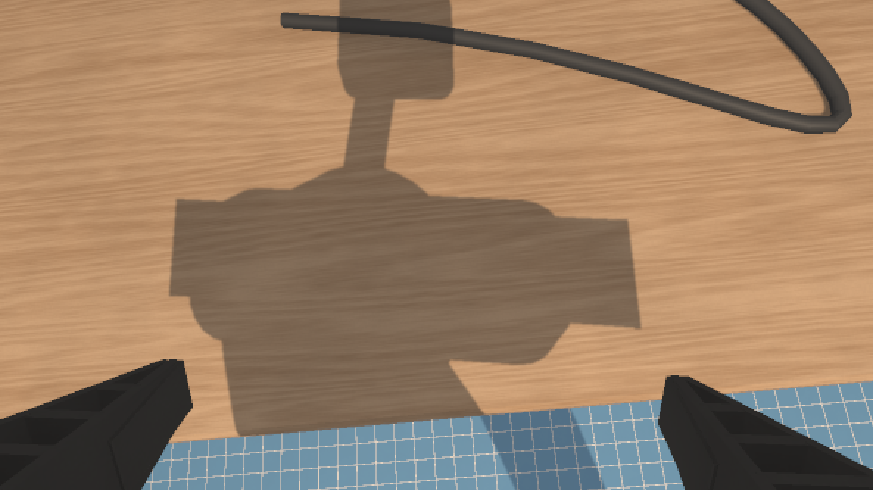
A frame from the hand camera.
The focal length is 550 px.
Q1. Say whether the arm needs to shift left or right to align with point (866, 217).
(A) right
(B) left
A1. A

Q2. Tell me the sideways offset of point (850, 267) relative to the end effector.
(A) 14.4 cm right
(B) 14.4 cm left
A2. A

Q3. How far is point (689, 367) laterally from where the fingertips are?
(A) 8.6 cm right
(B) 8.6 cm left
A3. A

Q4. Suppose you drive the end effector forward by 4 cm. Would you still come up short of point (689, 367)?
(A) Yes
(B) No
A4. A

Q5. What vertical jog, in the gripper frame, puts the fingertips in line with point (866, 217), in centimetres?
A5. 0.6 cm up

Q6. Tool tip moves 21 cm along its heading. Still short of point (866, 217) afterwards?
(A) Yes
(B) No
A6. B

